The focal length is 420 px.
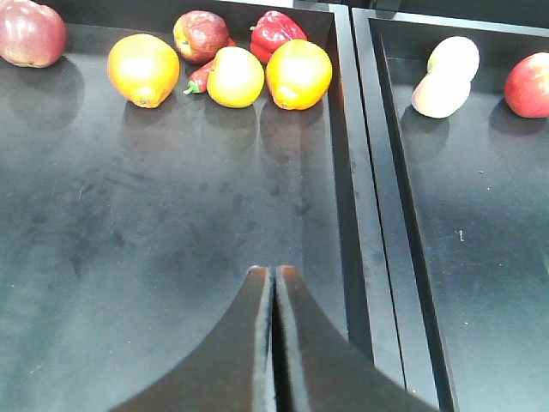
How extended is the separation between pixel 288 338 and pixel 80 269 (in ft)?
1.406

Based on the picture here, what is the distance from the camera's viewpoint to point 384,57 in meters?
0.667

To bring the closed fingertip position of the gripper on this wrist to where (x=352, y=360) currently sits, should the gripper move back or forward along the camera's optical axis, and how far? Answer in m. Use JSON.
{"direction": "back", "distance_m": 0.045}

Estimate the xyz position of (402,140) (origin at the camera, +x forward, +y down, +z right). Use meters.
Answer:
(0.564, -0.066, 0.167)

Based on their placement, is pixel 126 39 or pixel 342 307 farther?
pixel 126 39

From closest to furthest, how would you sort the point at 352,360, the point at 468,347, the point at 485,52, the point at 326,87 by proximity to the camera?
the point at 352,360
the point at 468,347
the point at 326,87
the point at 485,52

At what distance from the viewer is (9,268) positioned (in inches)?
17.60

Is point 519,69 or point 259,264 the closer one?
point 259,264

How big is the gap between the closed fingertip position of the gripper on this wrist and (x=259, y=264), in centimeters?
36.6

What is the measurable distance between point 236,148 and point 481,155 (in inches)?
13.82

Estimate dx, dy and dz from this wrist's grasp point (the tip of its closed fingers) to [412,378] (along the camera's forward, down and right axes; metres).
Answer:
(0.247, 0.130, 0.116)

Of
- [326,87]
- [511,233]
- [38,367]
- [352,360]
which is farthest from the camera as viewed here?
[326,87]

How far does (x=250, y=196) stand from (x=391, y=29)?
1.242ft

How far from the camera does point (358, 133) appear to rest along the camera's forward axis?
0.532 metres

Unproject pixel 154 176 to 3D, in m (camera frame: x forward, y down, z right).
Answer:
(0.539, -0.017, -0.153)

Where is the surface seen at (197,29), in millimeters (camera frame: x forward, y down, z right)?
(622, -232, -113)

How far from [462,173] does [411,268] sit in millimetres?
227

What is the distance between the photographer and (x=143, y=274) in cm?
45.9

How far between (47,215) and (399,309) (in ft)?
1.291

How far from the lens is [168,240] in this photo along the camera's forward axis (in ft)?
1.596

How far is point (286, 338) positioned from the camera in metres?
0.085

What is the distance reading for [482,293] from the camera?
48.9cm

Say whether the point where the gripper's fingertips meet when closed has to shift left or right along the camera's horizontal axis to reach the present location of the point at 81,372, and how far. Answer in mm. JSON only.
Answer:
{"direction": "left", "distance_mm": 179}

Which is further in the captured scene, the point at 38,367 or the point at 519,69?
the point at 519,69

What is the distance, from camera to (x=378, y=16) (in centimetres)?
68.5

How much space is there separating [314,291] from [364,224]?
93 mm

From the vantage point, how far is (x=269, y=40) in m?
0.644
